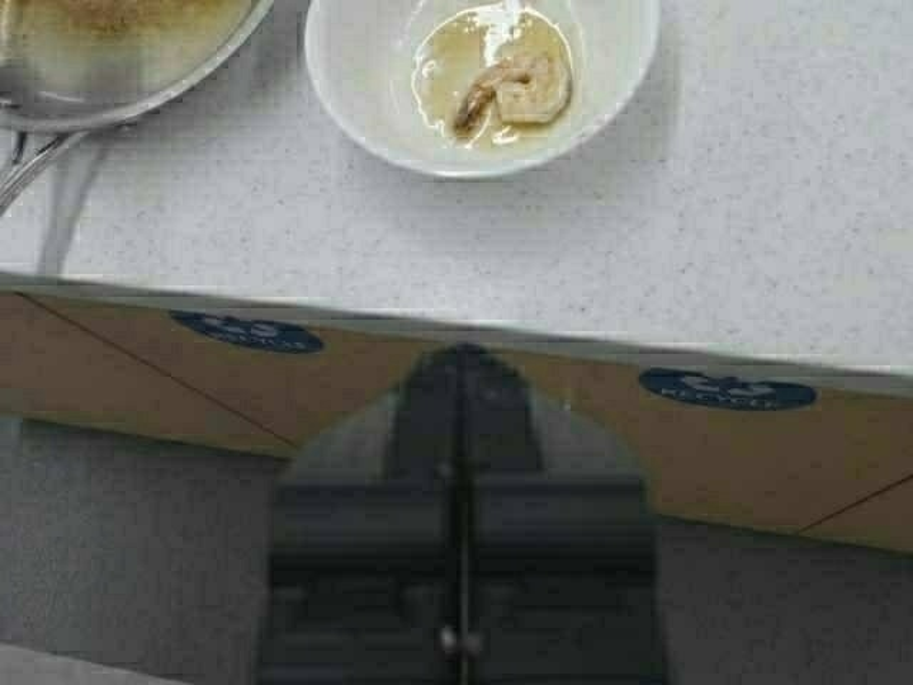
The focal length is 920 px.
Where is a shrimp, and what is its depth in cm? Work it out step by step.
Position in the image: (528, 84)
Endpoints: (465, 98), (571, 83)
Size in pixels = √((571 − 465)² + (98 − 83)²) = 107 px
Physical size ≈ 4.8 cm
Depth = focal length × physical size ÷ size in pixels = 920 × 4.8 ÷ 107 = 41.3 cm
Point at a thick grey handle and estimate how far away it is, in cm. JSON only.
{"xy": [20, 170], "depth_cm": 41.5}
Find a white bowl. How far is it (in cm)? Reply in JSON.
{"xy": [363, 42], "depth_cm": 41.3}
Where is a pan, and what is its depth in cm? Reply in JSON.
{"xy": [87, 64], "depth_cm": 44.2}
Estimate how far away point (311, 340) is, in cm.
54.3
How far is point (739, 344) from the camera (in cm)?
38.0
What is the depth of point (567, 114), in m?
0.406
